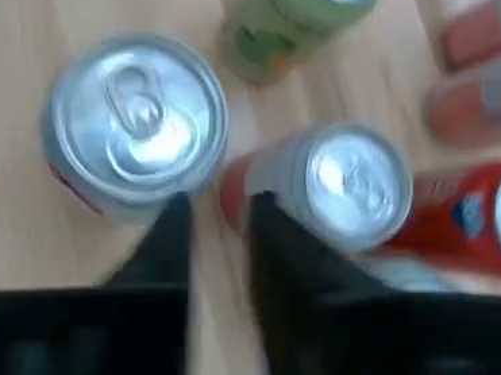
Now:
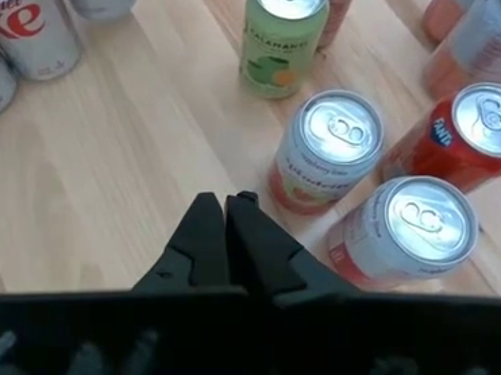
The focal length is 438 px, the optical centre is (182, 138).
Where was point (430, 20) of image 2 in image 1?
[454, 35]
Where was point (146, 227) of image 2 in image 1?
[45, 231]
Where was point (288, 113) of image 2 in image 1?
[266, 106]
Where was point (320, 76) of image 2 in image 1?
[316, 68]
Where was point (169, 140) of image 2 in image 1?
hidden
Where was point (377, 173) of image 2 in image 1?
hidden
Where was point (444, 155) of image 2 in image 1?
[462, 242]
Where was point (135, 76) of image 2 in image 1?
[79, 1]
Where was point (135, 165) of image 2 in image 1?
hidden
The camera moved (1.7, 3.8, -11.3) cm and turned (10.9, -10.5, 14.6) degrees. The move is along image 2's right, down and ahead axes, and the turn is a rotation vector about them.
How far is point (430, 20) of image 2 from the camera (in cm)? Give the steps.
Same point in image 1: (454, 35)
Lens distortion: small
Without the rotation = (454, 35) rotated by (-10.9, 10.5, -14.6) degrees = (535, 30)
Disparity in x = 535 - 430 = 105 px
Pixels from centre = 535 - 182 = 353 px
Depth = (focal length * move right - pixels from centre * move ahead) / disparity = (438 * 1.7 - 353 * (-11.3)) / 105 = (744.6 - (-3988.9)) / 105 = 4733.5 / 105 = 45.1 cm
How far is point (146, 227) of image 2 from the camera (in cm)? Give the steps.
Same point in image 1: (45, 231)
Lens distortion: small
Without the rotation = (45, 231) rotated by (-10.9, 10.5, -14.6) degrees = (162, 340)
Disparity in y = 340 - 227 = 113 px
Pixels from centre = 340 - 138 = 202 px
Depth = (focal length * move down - pixels from centre * move ahead) / disparity = (438 * 3.8 - 202 * (-11.3)) / 113 = (1664.4 - (-2282.6)) / 113 = 3947 / 113 = 34.9 cm
